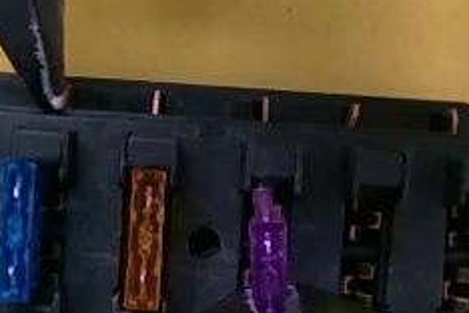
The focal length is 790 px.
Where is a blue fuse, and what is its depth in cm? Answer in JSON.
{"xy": [17, 241], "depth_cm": 11.3}
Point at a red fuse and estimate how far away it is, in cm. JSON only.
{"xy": [147, 215], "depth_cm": 11.5}
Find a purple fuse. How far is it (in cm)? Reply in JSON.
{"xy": [267, 231], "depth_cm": 11.0}
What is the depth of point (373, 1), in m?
0.14
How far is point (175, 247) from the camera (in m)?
0.12
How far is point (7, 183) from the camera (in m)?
0.11
